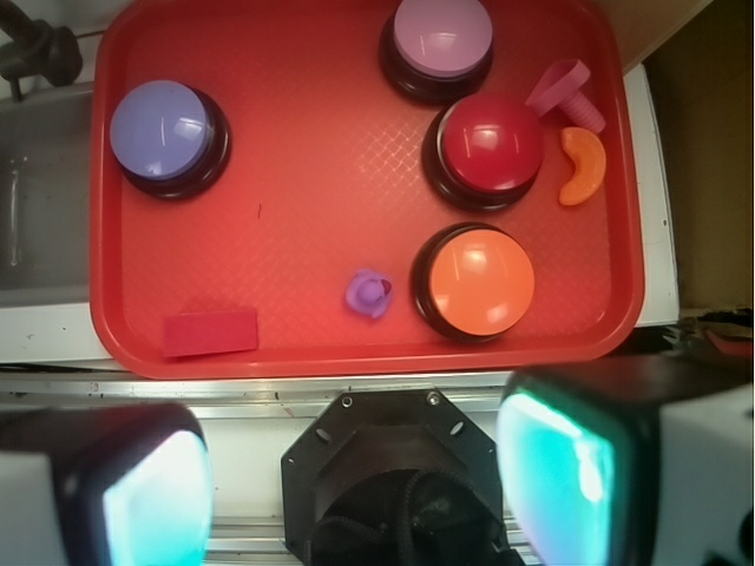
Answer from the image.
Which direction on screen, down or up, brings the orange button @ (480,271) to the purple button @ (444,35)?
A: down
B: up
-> B
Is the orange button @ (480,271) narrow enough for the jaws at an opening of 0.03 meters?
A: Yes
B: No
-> B
